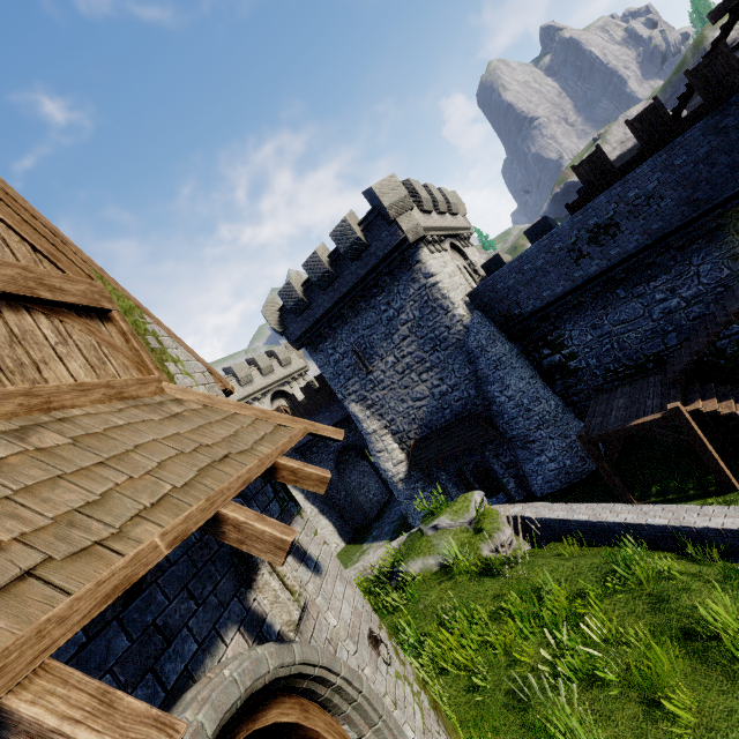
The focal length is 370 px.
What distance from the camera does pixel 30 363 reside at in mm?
2844

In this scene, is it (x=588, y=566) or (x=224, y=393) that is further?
(x=588, y=566)

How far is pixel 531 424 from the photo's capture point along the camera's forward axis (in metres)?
17.3

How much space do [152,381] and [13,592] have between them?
279cm

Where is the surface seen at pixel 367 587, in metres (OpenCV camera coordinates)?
(-0.05, 6.22, 10.55)

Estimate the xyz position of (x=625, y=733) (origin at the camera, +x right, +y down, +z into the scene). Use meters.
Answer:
(2.87, 4.09, 4.14)

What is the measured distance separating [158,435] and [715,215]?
17.8m

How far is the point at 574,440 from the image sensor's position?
17.1 metres

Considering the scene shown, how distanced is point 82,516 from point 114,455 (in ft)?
2.39

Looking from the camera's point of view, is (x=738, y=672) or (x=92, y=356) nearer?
(x=92, y=356)

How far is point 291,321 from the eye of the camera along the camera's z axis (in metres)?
22.7

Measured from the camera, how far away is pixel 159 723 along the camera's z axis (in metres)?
1.16

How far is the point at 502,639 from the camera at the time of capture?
6.00 metres

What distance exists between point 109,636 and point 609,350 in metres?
19.3

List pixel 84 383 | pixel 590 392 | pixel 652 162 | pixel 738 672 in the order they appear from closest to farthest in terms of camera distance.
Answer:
pixel 84 383
pixel 738 672
pixel 652 162
pixel 590 392

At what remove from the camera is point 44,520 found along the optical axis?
167 cm

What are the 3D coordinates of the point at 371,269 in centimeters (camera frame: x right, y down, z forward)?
(9, -514, 1900)

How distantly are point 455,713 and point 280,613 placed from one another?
4194 mm

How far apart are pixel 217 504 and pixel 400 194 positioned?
1756cm

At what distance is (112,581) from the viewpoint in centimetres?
147

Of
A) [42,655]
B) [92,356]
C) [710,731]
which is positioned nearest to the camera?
[42,655]

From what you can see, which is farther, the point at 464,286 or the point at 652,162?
the point at 464,286

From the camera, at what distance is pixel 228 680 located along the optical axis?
2.30 metres
